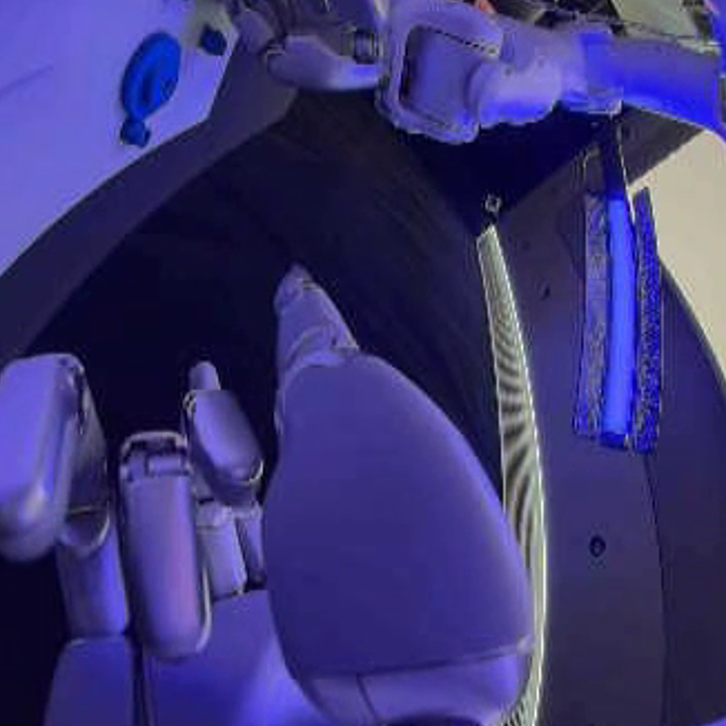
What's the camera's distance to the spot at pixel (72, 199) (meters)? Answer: Close to 0.150 m.
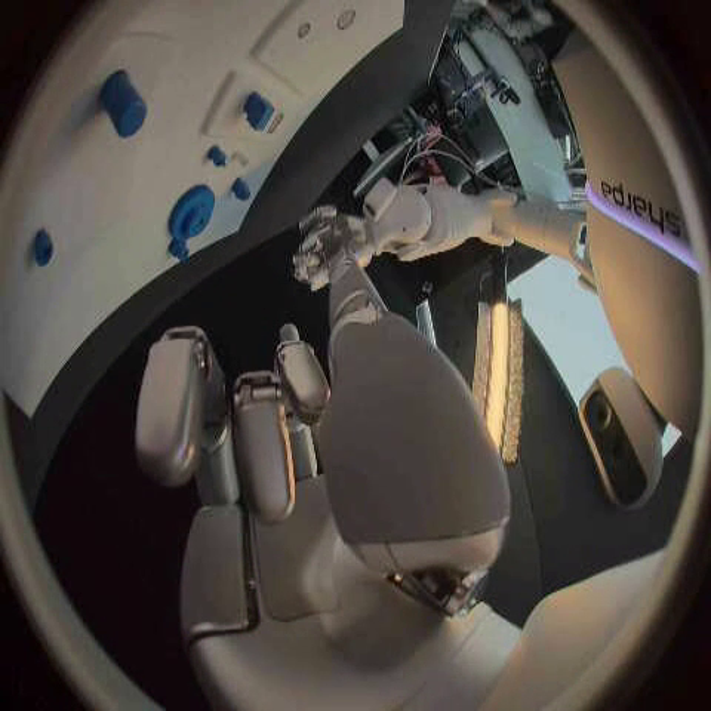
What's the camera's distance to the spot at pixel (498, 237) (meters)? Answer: Close to 0.374 m.
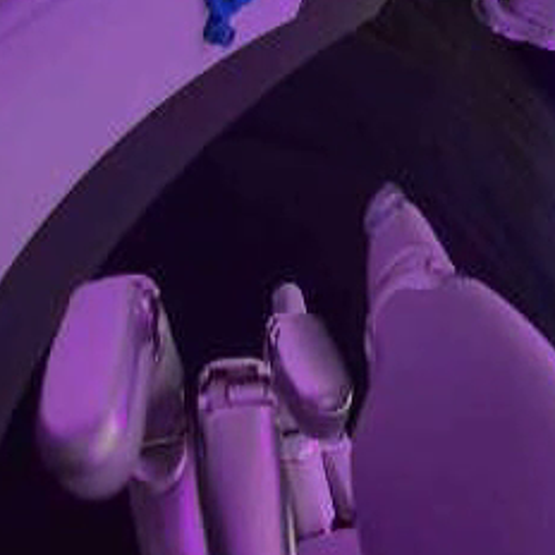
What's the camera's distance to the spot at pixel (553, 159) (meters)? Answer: Close to 1.414 m.
